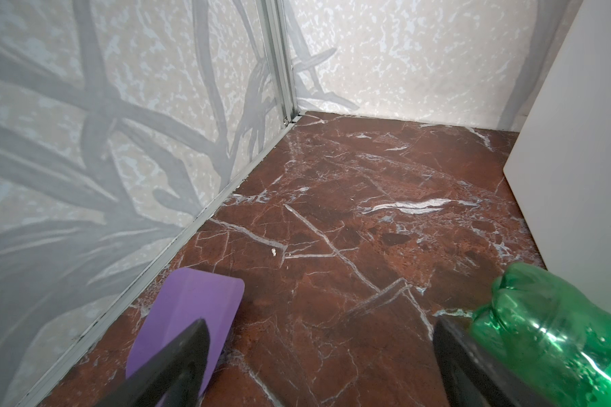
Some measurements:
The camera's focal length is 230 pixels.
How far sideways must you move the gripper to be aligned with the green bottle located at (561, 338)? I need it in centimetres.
right 12.0

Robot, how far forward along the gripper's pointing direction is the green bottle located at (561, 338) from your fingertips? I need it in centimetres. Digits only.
1.0

